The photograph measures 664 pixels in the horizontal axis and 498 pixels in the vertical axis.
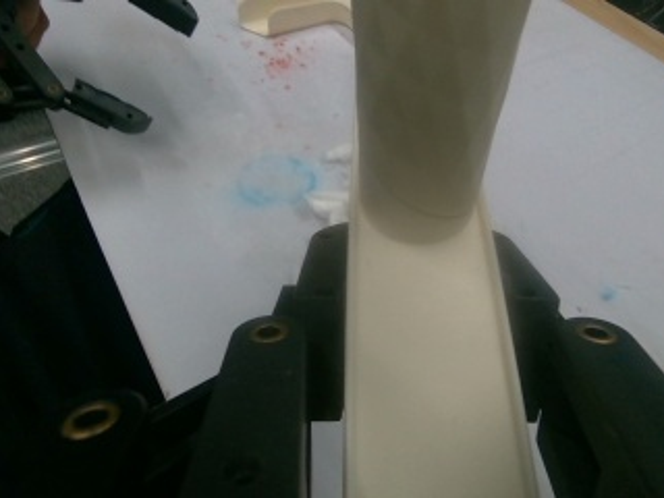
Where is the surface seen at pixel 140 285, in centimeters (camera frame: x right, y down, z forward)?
(-9.9, 1.9, 24.3)

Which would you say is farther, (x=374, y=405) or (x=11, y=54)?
(x=11, y=54)

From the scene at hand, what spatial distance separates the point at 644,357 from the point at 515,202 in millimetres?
240

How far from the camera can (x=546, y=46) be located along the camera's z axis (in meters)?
0.404

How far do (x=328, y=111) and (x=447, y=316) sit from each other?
280mm

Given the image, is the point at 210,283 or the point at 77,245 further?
the point at 77,245

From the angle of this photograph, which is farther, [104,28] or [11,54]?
[104,28]

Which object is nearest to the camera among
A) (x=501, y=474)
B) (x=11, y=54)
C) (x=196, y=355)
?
(x=501, y=474)

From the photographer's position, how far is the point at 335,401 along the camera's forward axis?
0.250 ft

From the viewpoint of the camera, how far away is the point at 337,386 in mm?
77

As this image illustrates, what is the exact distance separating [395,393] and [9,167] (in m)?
1.490

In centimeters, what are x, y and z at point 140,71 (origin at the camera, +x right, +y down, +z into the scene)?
(-14.3, -13.4, 35.1)

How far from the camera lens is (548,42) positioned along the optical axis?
409 millimetres

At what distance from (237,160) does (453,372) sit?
25.3 centimetres

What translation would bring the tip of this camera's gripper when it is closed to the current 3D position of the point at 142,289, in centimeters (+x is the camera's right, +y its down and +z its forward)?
(-11.6, 1.5, 13.1)

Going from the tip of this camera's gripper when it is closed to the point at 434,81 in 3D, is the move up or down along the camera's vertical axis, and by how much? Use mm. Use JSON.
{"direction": "up", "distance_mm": 32}

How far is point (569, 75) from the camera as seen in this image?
378 millimetres

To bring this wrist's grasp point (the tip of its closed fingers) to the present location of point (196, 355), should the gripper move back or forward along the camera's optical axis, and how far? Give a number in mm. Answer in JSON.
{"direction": "forward", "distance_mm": 110}

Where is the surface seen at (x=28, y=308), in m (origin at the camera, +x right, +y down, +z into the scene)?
(-0.187, 0.037, 0.295)

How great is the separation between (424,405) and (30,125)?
5.213ft

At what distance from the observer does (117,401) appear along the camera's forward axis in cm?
6.4

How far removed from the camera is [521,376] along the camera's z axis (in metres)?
0.076

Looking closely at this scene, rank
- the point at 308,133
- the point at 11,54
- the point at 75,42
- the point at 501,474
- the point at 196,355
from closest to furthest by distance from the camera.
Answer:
the point at 501,474 → the point at 196,355 → the point at 11,54 → the point at 308,133 → the point at 75,42

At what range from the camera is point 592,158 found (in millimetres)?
315

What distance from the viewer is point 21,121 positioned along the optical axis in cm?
135.6

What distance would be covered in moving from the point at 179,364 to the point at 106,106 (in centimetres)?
14.9

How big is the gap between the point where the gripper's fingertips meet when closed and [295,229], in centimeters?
16.2
